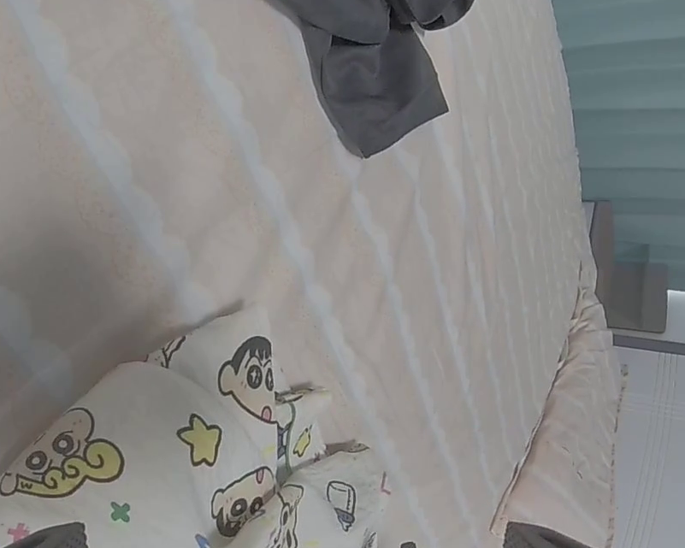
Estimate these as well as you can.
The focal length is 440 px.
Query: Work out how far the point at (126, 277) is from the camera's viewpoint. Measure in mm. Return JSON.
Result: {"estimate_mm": 189}
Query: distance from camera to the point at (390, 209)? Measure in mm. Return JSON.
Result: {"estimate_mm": 362}
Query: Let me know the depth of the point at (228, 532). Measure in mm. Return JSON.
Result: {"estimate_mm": 178}
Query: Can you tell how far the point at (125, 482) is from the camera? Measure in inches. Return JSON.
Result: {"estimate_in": 5.6}
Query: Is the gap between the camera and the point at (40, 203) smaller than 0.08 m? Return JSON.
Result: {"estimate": false}
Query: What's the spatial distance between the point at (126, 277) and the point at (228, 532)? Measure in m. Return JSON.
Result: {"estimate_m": 0.127}
